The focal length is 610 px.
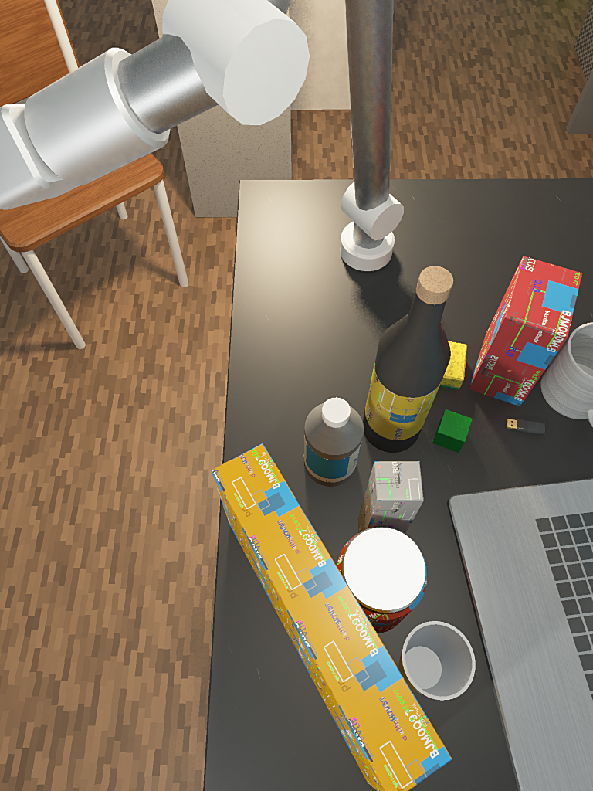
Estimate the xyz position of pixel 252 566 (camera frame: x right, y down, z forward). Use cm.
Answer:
(-5.2, 20.1, 71.2)

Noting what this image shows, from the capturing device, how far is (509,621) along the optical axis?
67.5cm

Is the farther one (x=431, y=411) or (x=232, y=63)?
(x=431, y=411)

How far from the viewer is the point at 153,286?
6.476ft

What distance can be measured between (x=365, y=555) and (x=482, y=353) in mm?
358

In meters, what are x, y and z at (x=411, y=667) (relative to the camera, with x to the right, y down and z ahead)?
(0.125, 0.295, 0.660)

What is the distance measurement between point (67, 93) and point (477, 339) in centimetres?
64.3

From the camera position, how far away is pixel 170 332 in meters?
1.887

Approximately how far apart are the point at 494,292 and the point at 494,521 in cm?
35.9

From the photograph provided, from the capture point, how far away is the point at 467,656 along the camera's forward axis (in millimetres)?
591

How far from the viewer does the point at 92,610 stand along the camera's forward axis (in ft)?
4.902

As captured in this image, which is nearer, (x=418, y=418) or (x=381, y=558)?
(x=381, y=558)

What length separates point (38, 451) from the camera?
1.697 m

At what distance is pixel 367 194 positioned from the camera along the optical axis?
0.806 metres

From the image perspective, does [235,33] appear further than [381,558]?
No

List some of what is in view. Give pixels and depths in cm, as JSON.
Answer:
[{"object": "jar", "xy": [384, 575], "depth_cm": 58.3}]

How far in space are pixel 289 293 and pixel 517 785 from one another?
662 mm

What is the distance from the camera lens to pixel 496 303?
2.948ft
